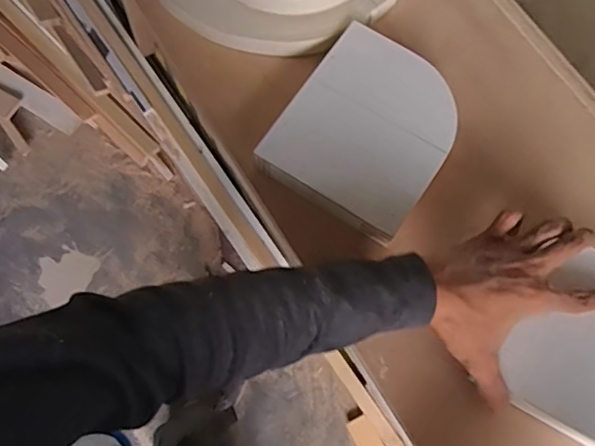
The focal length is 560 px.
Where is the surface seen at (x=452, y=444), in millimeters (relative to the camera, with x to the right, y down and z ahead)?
(129, 188, 469)

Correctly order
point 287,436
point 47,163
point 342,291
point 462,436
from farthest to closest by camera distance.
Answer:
point 47,163
point 287,436
point 462,436
point 342,291

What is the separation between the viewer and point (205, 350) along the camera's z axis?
0.369m

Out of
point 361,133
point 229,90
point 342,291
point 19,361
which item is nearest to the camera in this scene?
point 19,361

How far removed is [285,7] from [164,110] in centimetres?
100.1

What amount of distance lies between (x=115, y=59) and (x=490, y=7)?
1.149 m

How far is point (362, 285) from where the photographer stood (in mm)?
403

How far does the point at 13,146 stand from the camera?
1.506m

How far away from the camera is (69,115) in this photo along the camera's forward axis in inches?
60.81

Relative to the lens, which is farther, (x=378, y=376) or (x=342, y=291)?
(x=378, y=376)

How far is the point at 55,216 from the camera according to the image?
1484mm

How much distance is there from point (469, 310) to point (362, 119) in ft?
0.691

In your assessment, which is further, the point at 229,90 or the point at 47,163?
the point at 47,163

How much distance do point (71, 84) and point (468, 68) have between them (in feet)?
4.082

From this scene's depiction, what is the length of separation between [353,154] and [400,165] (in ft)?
0.149

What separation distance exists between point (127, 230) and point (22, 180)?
0.315 m

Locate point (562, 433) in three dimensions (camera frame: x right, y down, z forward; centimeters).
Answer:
(21.8, 17.6, 46.7)

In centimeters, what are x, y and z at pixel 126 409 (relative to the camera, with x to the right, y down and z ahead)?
(-11.2, 12.3, 35.3)

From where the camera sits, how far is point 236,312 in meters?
0.373

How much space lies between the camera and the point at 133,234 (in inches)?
60.09

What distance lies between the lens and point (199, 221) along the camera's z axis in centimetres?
150.3

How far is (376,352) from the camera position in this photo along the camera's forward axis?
48.7 centimetres

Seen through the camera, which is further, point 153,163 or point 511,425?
point 153,163
